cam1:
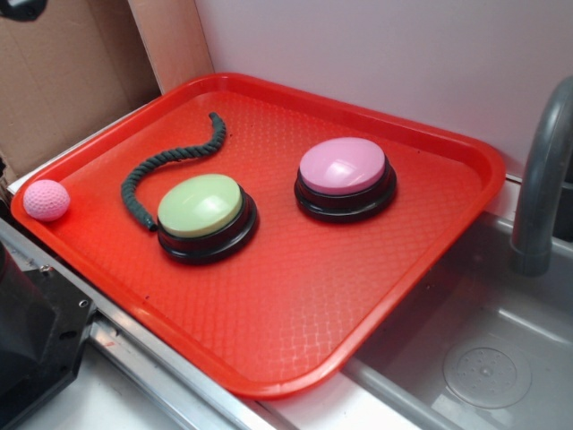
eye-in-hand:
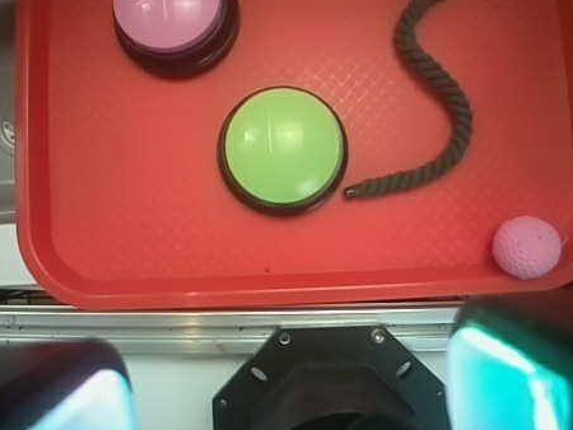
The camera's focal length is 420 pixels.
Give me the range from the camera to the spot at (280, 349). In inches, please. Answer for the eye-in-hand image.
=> 10.7
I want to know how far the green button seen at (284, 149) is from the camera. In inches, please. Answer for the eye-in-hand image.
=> 10.3
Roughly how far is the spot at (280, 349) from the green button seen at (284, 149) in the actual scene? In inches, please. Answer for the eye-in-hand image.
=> 5.0
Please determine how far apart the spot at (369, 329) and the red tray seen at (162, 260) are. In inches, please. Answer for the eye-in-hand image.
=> 5.9
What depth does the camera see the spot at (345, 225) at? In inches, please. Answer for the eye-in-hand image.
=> 11.5
